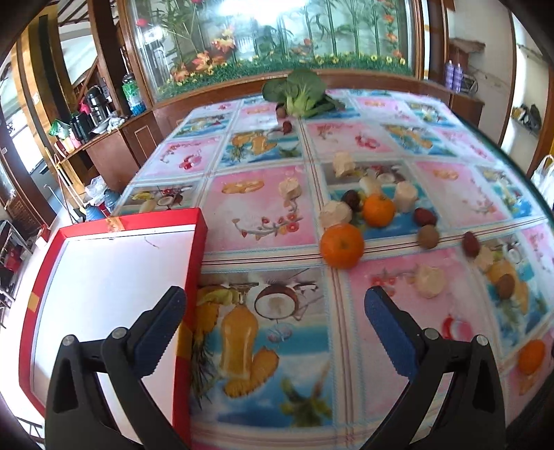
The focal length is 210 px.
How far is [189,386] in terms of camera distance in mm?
113

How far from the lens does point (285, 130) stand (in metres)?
0.345

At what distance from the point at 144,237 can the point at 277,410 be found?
0.695ft

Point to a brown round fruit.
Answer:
[428,236]

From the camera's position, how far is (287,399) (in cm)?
10.6

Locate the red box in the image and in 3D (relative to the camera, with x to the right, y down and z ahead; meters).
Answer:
[194, 256], at (-0.069, 0.024, 0.172)

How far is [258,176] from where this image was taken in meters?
0.267

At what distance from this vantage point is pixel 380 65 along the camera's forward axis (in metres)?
0.930

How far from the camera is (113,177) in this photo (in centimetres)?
123.0

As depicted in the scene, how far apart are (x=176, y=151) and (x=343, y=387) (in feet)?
1.398

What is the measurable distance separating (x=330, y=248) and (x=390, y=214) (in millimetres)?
73

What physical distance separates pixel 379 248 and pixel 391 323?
0.367 ft

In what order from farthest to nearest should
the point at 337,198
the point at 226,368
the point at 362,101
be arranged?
the point at 362,101, the point at 337,198, the point at 226,368

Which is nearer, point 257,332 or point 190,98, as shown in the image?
point 257,332

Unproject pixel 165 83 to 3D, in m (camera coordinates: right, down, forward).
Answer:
(-0.698, -0.923, 0.997)

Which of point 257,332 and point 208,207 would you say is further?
point 208,207

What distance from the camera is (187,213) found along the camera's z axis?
190 millimetres

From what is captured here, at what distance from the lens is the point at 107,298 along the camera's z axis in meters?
0.157

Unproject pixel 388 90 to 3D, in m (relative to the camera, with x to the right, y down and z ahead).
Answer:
(0.719, -0.874, 0.994)

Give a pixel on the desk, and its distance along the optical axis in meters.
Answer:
[263, 215], 0.221 meters
